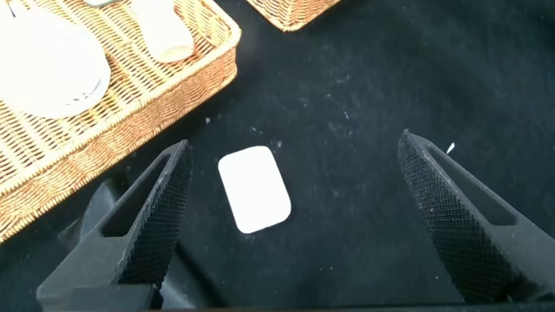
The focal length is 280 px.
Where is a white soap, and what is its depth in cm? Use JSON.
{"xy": [249, 172], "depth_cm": 29.7}
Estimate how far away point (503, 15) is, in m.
0.500
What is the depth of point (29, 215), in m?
0.260
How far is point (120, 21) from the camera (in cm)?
36.4
